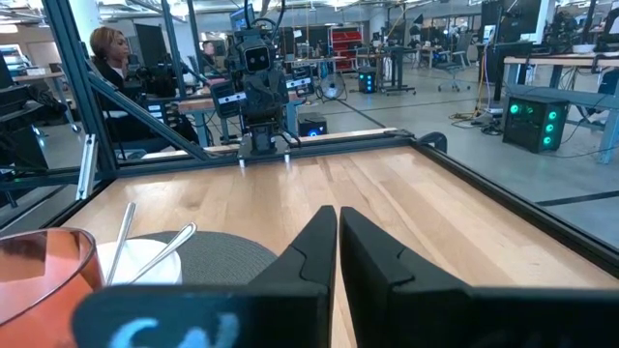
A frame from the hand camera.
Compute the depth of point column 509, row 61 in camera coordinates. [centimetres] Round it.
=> 283
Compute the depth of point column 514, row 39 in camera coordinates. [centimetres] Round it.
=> 289
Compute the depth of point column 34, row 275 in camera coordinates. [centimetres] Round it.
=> 18
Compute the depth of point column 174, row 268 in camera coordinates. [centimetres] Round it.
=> 32
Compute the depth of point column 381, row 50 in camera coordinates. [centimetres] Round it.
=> 444
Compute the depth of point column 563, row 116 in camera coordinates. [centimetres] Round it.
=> 259
